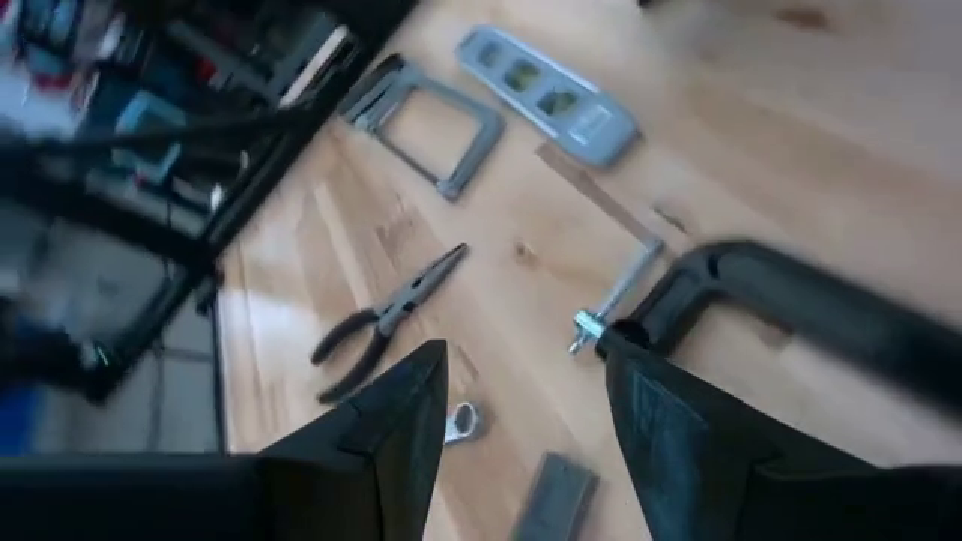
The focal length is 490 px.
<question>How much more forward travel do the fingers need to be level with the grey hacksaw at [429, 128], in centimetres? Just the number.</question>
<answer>34.6</answer>
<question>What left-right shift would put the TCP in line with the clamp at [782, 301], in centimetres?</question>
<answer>10.6 right</answer>
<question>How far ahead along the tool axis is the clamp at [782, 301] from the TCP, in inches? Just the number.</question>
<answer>3.1</answer>
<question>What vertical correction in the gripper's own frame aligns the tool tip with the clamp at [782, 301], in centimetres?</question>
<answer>2.1 down</answer>
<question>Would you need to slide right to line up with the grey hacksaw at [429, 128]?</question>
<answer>No.</answer>
